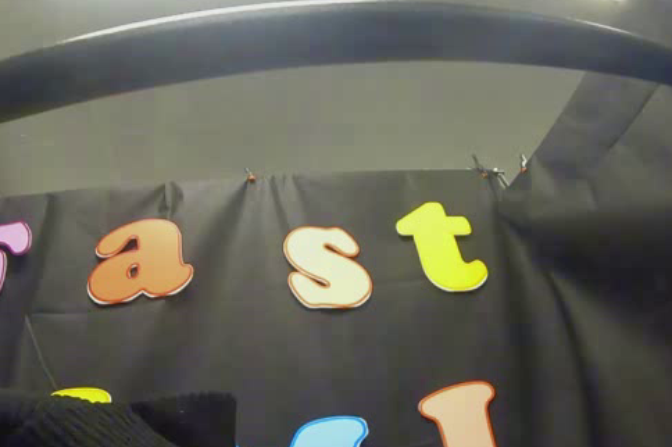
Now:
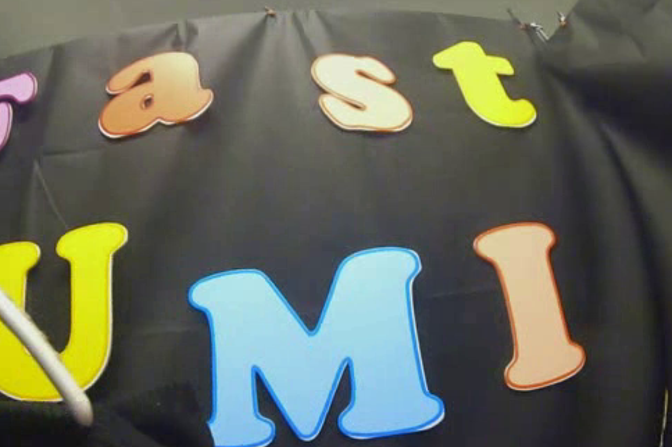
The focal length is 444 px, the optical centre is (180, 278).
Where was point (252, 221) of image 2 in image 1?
[221, 391]
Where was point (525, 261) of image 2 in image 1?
[465, 416]
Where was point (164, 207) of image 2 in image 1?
[144, 377]
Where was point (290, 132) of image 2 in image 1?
[261, 308]
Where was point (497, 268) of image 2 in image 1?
[439, 424]
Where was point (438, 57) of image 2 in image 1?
[401, 223]
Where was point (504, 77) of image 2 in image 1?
[461, 238]
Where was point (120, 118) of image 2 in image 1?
[107, 284]
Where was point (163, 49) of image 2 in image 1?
[150, 213]
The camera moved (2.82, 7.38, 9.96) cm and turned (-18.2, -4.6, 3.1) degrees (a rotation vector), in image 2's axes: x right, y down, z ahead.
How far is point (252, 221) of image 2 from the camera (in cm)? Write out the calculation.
Match in image 1: (221, 391)
Lens distortion: too large to triangulate
Depth ≈ 67.7 cm
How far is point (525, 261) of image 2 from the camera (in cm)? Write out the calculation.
Match in image 1: (465, 416)
Lens distortion: too large to triangulate
Depth ≈ 55.4 cm
